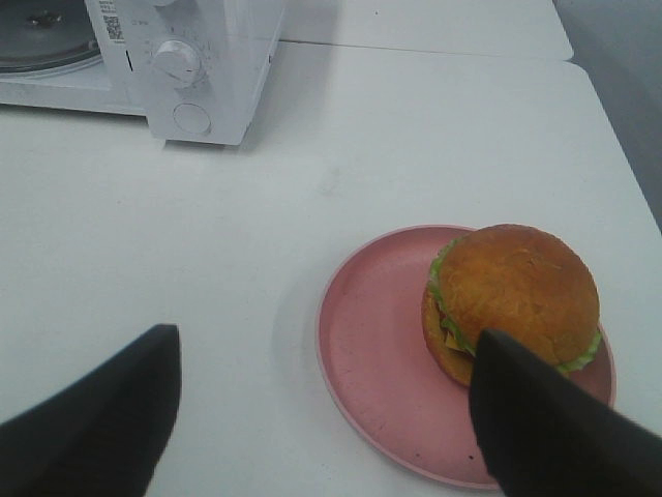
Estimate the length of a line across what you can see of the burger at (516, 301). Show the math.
Physical size ≈ 12.5 cm
Endpoints: (422, 311), (598, 294)
Size in pixels = √((598 - 422)² + (311 - 294)²) = 177 px
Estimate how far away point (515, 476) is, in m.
0.109
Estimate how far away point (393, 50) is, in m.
0.672
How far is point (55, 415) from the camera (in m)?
0.082
